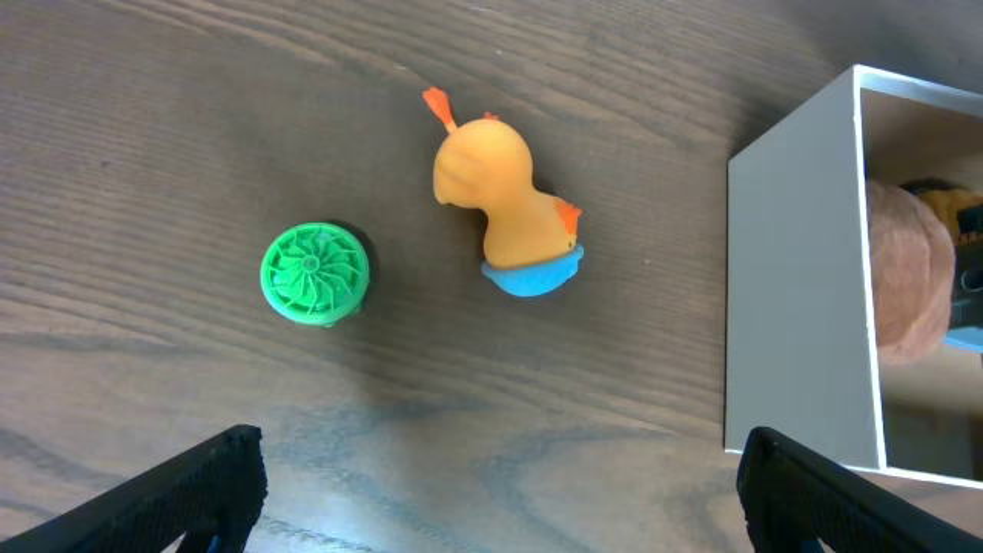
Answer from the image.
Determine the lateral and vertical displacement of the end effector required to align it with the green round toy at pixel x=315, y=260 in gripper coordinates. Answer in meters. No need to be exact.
left by 0.09; down by 0.03

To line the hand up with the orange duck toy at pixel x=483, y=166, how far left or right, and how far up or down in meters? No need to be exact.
left by 0.01; up by 0.01

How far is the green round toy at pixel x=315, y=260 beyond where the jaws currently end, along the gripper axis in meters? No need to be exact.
0.15

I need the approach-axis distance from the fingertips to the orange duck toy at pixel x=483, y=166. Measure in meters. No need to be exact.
0.18

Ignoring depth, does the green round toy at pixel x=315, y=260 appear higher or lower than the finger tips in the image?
higher

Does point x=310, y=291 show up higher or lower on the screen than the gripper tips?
higher

